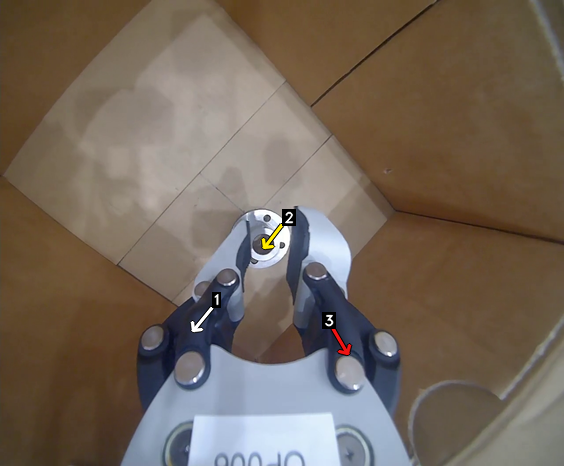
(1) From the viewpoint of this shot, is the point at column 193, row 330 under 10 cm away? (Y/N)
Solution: Y.
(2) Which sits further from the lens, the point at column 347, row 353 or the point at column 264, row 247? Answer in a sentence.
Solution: It's the point at column 264, row 247.
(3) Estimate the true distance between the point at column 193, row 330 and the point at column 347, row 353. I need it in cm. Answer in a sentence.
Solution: I get 4.8 cm.
